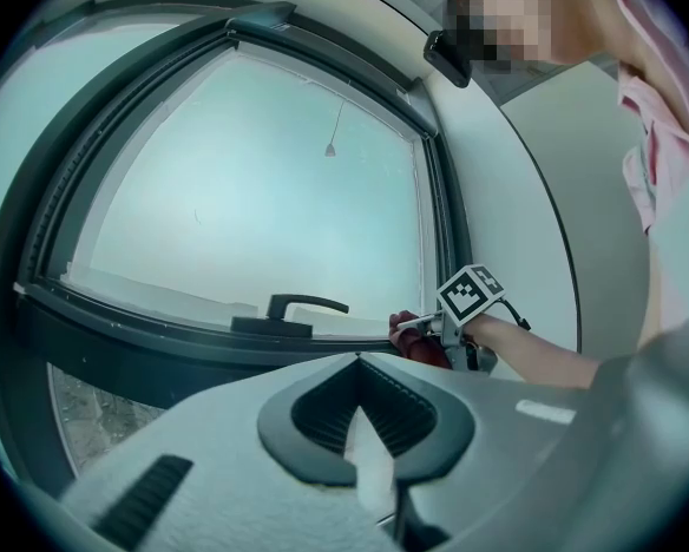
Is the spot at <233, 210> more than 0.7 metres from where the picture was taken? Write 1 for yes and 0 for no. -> 0
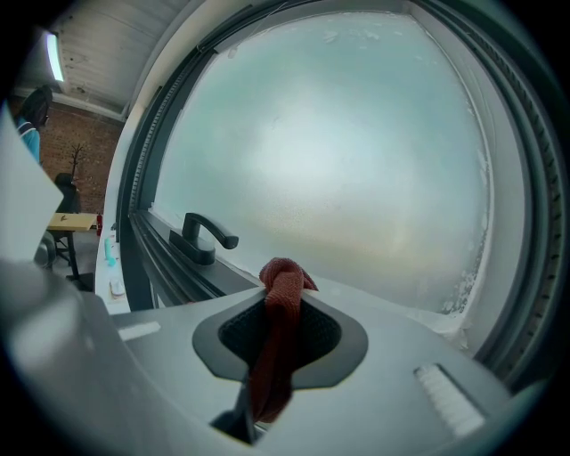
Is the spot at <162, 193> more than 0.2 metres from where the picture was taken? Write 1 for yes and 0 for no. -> 1
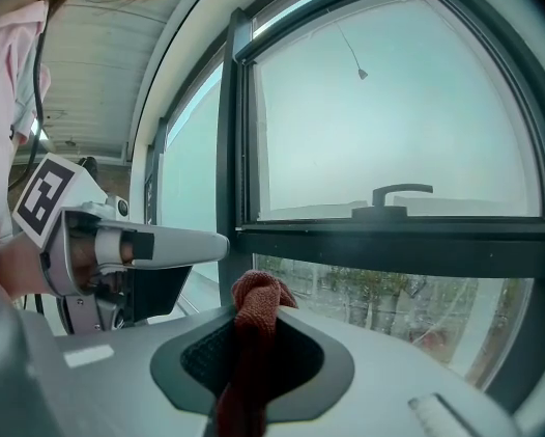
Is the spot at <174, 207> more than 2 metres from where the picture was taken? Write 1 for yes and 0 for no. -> 0
